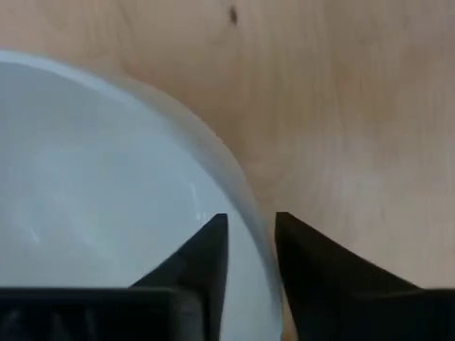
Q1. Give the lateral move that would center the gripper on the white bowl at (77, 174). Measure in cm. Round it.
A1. 8 cm left, approximately.

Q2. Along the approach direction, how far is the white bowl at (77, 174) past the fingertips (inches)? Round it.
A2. Something like 2 in.

